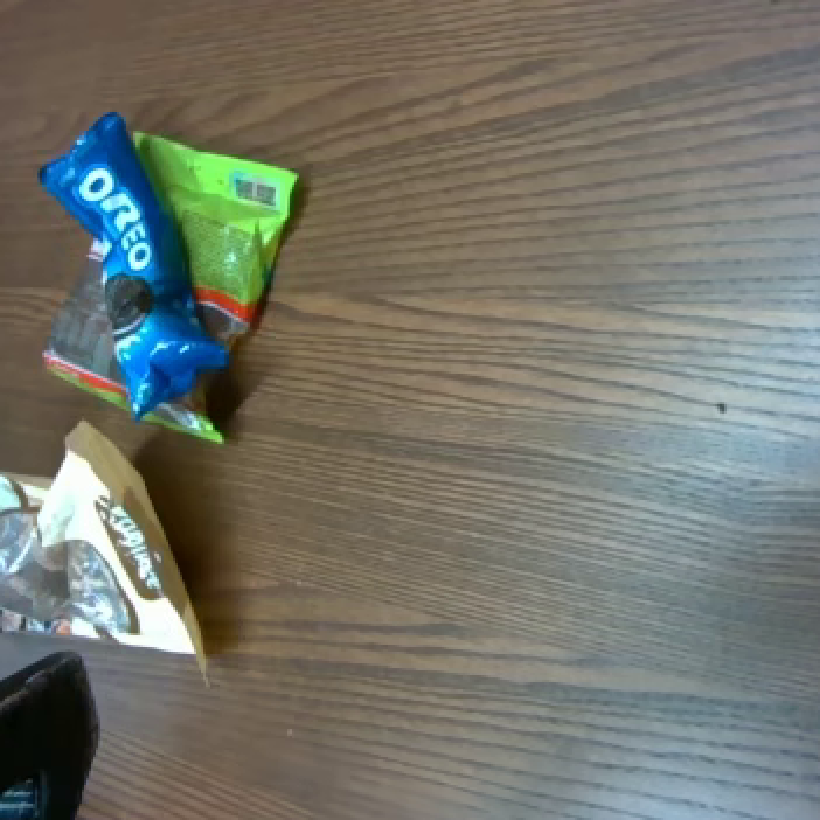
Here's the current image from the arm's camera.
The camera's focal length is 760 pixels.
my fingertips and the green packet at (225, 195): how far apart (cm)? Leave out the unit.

41

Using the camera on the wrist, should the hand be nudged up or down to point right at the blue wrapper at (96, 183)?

up

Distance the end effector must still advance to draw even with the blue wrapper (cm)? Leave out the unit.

35

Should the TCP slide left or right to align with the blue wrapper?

left

